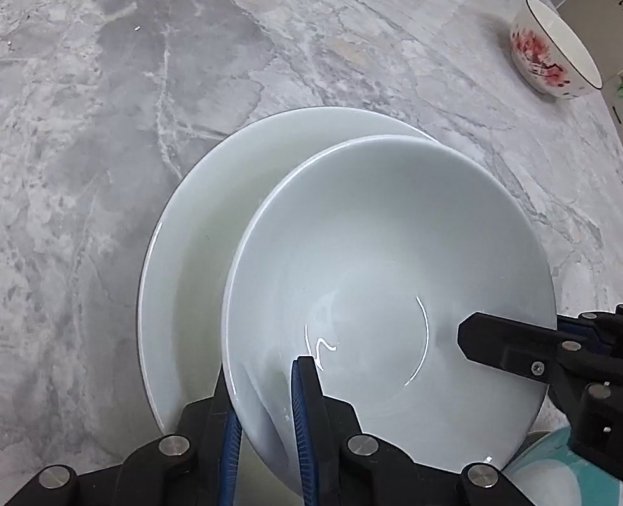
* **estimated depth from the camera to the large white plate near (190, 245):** 4 inches.
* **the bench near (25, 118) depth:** 6 inches.
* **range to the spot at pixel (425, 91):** 10 inches.
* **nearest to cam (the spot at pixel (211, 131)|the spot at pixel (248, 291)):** The spot at pixel (248, 291).
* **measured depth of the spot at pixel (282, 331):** 5 inches.
